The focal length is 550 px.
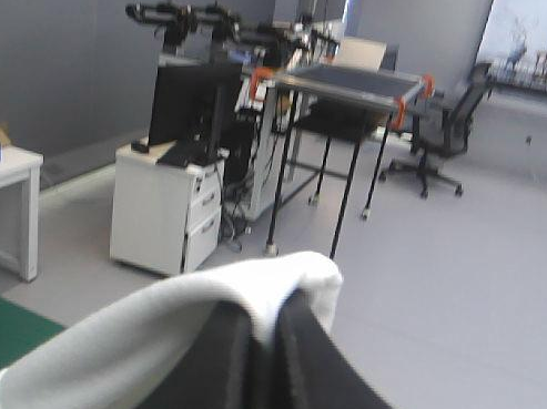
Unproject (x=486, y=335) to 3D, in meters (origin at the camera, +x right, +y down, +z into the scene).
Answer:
(0.914, 0.561, 2.431)

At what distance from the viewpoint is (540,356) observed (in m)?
2.350

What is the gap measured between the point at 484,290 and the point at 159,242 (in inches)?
64.57

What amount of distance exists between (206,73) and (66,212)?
1.088m

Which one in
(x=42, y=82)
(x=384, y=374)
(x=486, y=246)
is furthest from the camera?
(x=486, y=246)

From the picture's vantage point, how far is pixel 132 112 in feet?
11.188

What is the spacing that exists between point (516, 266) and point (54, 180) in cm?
258.0

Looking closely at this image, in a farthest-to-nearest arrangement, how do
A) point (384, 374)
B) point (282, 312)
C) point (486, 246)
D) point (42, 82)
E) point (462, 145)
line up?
1. point (462, 145)
2. point (486, 246)
3. point (42, 82)
4. point (384, 374)
5. point (282, 312)

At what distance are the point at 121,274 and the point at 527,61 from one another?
3.625 m

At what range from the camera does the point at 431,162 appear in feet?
14.919

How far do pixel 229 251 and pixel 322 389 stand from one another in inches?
103.34

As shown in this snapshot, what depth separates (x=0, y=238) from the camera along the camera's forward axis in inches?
84.54

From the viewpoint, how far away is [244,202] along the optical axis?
2.974 meters

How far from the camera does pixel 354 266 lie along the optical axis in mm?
2831

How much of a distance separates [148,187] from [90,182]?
1078mm

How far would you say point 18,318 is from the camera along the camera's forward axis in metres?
1.029

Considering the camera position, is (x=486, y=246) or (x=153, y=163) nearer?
(x=153, y=163)

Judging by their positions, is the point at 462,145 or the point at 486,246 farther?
the point at 462,145

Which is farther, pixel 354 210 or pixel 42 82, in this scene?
pixel 354 210

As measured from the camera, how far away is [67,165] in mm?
3006

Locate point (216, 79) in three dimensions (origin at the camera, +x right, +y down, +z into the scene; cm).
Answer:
(-23.8, -52.8, 228.3)

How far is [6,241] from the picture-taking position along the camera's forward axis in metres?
2.141

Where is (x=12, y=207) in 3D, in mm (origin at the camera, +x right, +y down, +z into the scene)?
(-992, 12, 2069)
